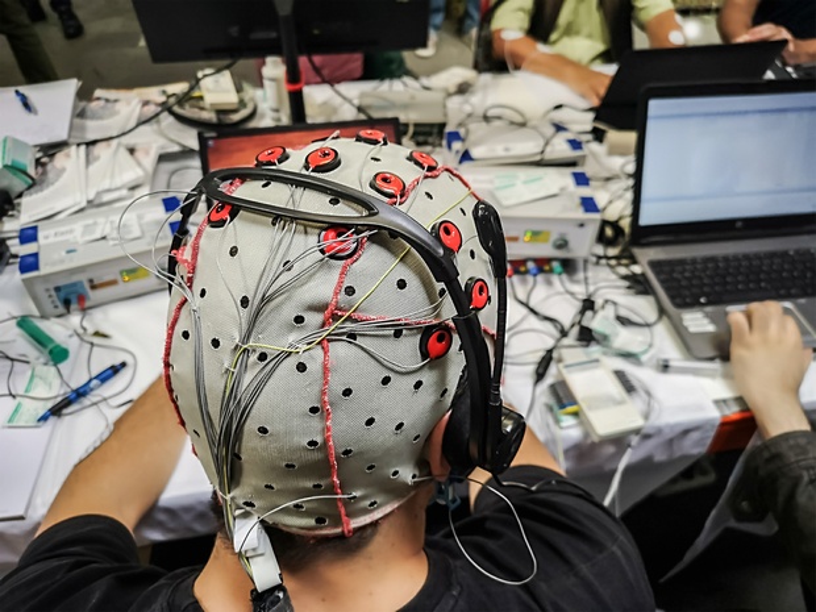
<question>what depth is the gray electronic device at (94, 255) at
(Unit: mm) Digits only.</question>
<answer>887</answer>
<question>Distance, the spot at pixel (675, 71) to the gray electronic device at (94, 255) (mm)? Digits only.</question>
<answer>805</answer>
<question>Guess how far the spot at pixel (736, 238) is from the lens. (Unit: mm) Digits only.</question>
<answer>1000</answer>
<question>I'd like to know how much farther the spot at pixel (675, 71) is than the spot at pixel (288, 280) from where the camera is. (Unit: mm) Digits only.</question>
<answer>590</answer>
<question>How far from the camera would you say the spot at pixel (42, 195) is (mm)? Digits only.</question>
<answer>1010</answer>
